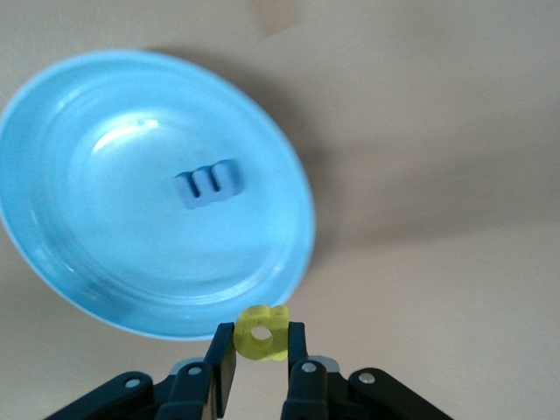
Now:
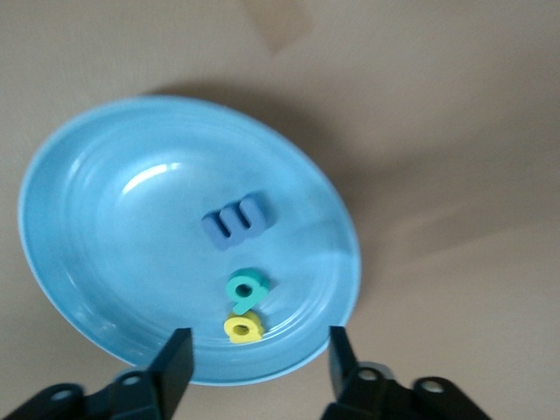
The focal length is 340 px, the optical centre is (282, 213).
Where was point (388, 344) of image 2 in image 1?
[328, 317]
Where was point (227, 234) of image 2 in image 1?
[197, 195]
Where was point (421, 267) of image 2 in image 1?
[365, 249]
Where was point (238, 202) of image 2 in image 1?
[212, 166]
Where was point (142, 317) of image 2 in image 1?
[101, 266]
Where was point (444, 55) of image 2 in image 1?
[408, 65]
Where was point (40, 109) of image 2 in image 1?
[29, 45]
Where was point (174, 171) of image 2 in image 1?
[155, 129]
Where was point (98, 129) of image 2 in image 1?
[89, 75]
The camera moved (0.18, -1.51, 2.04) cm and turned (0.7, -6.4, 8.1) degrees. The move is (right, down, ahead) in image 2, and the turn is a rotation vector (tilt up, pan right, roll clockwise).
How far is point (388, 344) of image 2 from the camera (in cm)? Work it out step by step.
Same point in image 1: (328, 317)
Lens distortion: small
Without the rotation = (328, 317) rotated by (-0.7, 6.4, -8.1) degrees = (383, 314)
Parallax in y = 314 - 344 = -30 px
Pixels from centre = 314 - 213 = 101 px
Depth = (focal length * move down - pixels from centre * move ahead) / parallax = (340 * (-1.51) - 101 * 2.04) / (-30) = (-513.4 - 206.04) / (-30) = -719.44 / (-30) = 24.0 cm
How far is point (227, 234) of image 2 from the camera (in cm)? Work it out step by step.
Same point in image 1: (197, 195)
Lens distortion: small
Without the rotation = (197, 195) rotated by (-0.7, 6.4, -8.1) degrees = (235, 209)
Parallax in y = 209 - 234 = -25 px
Pixels from centre = 209 - 213 = -4 px
Depth = (focal length * move down - pixels from centre * move ahead) / parallax = (340 * (-1.51) - (-4) * 2.04) / (-25) = (-513.4 - (-8.16)) / (-25) = -505.24 / (-25) = 20.2 cm
